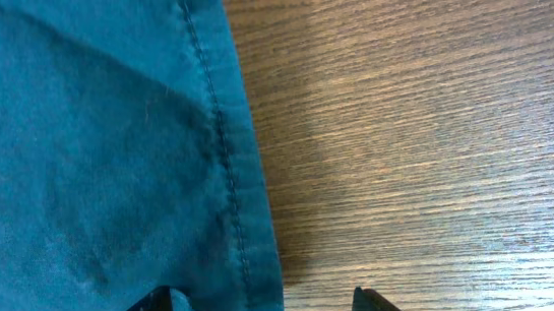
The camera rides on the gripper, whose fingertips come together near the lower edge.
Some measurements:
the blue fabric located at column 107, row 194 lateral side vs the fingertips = left
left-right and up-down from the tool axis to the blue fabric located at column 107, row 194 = 54 mm left, then 22 mm up
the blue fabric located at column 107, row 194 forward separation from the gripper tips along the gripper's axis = 25 mm
